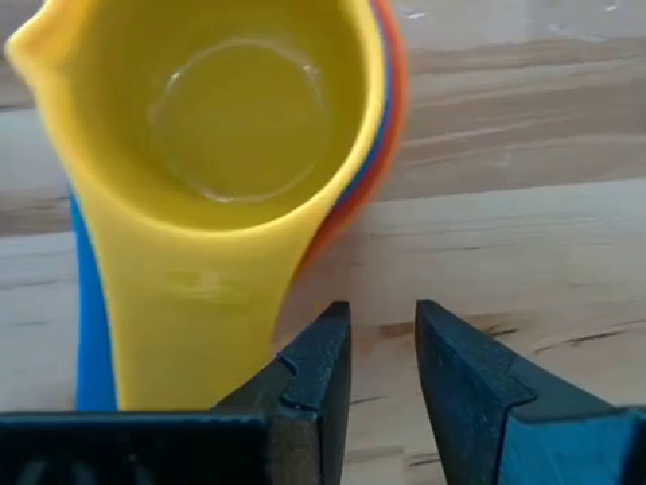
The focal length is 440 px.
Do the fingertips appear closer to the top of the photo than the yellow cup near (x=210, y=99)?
No

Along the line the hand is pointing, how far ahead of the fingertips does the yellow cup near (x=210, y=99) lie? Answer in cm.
5.3 centimetres

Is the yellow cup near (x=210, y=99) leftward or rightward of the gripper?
Left

